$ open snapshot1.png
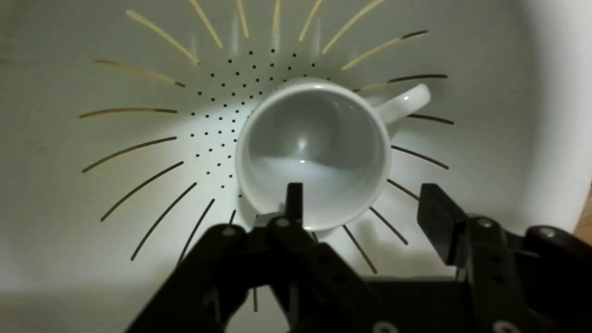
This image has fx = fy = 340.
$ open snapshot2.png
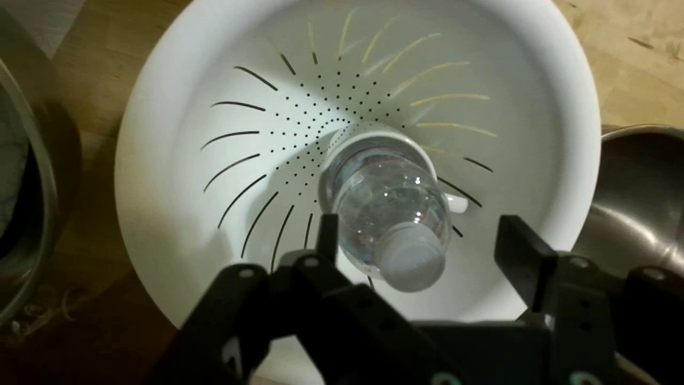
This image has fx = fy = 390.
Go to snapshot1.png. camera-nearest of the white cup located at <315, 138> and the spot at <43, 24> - the spot at <43, 24>
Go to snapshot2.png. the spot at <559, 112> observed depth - 221 mm
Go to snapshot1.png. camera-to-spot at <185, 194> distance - 261 mm
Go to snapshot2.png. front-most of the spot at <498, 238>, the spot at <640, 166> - the spot at <498, 238>
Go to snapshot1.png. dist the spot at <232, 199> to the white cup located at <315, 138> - 84 mm
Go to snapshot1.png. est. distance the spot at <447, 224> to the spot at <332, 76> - 165 mm
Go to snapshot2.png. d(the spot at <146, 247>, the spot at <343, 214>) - 103 mm
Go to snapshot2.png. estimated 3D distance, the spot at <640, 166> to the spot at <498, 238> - 264 mm
